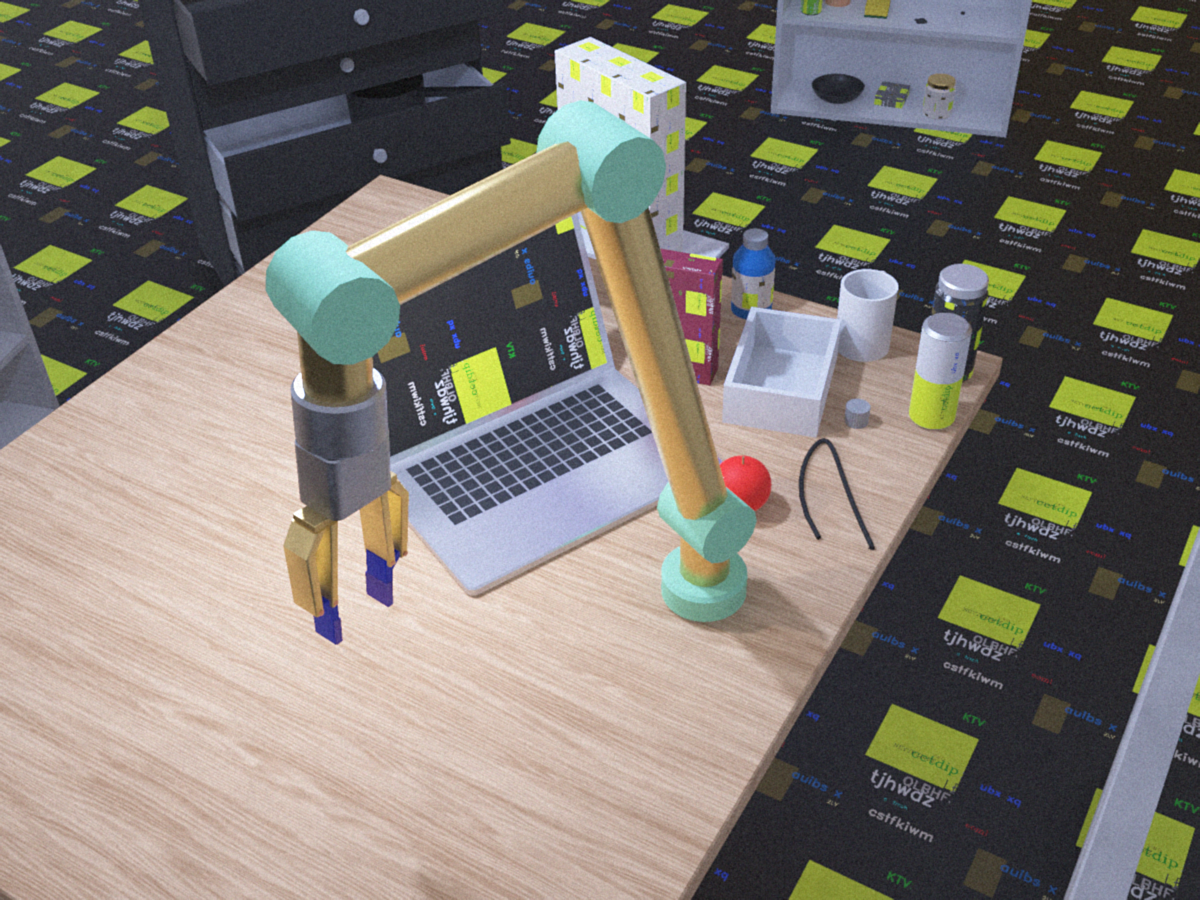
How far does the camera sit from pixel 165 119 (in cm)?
364.6

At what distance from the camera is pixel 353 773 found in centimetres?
122.8

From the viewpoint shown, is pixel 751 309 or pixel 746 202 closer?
pixel 751 309

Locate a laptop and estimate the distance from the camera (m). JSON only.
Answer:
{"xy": [515, 413], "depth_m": 1.595}

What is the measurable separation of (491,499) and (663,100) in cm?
48.4

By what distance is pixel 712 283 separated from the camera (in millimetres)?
1547

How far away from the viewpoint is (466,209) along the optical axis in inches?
36.79

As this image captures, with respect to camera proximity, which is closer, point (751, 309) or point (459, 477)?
point (459, 477)

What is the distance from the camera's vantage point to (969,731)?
2057 millimetres

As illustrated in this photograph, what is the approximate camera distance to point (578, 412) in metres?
1.592

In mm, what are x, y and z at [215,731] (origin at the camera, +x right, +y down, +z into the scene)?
(-360, 263, 1267)

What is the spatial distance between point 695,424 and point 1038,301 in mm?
1946

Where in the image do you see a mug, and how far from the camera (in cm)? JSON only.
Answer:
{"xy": [866, 314], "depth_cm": 162.9}

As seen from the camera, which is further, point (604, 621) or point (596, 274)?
point (596, 274)

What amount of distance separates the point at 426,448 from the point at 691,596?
38.7 cm

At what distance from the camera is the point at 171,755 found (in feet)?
4.094

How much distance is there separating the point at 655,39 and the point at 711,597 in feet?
9.669

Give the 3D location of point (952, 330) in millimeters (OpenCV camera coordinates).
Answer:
(388, -132, 1493)

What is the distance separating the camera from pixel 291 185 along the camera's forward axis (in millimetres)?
2674
